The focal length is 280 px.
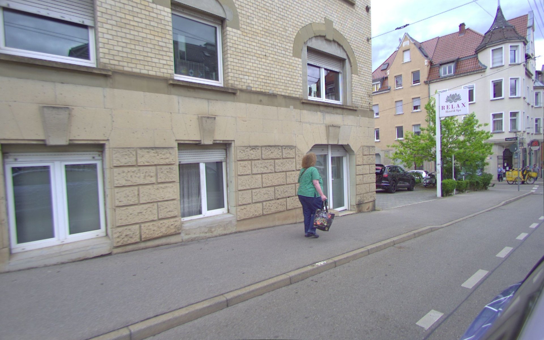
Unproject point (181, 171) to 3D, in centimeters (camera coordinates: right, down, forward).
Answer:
(-185, 10, 595)

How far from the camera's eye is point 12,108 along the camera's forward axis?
3722 mm

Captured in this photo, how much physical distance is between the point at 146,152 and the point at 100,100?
1.01 metres

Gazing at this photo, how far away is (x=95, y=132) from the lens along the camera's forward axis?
4364mm

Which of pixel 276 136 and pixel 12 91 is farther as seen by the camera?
pixel 276 136

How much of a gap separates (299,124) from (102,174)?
15.1 ft

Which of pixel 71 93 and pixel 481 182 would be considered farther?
pixel 481 182

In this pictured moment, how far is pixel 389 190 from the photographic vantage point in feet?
63.5

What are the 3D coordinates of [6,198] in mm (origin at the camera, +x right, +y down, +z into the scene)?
(-3573, 422, 3843)

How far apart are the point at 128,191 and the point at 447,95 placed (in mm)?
15275

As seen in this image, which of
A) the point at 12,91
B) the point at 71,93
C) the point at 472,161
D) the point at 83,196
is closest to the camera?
the point at 12,91

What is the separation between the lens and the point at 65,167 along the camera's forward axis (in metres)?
4.34

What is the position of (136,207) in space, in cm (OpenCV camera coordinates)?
(-220, 66, 470)

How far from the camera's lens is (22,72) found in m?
3.79

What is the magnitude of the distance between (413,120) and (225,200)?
1390 inches

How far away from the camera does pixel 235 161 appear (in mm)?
6055

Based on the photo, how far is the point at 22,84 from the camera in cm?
379

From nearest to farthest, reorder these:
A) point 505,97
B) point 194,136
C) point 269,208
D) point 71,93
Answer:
point 71,93, point 194,136, point 269,208, point 505,97

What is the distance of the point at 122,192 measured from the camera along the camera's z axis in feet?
15.0

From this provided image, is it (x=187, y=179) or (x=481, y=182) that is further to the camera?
(x=481, y=182)

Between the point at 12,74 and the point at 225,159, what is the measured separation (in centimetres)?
362

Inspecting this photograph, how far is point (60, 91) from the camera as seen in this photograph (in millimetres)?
4068

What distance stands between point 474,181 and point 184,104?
19962mm
